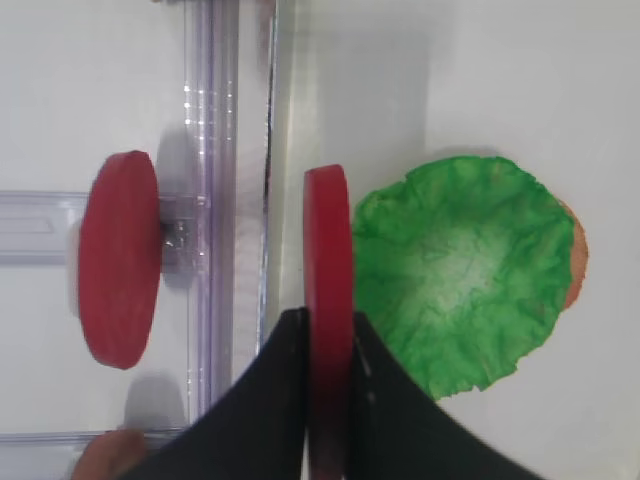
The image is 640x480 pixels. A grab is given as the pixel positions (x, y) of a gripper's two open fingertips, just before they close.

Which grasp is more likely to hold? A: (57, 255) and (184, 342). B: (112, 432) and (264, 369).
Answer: A

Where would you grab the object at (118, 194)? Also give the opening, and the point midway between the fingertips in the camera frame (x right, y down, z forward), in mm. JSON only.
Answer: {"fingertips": [[73, 266], [164, 267]], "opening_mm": 31, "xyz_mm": [-71, 18, 174]}

